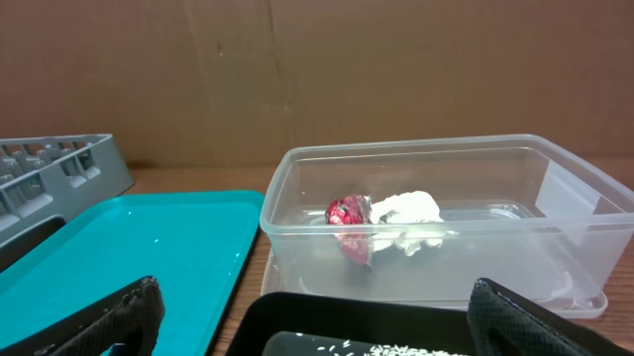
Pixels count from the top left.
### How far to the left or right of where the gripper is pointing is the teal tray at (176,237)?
That's 19.3 cm left.

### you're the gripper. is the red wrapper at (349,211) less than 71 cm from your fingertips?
yes

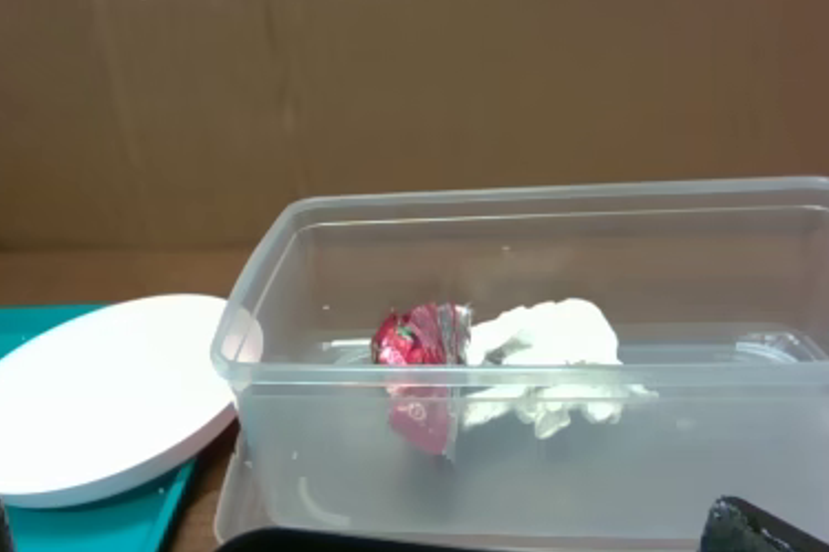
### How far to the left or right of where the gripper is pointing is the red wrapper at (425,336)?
That's 4.0 cm right.

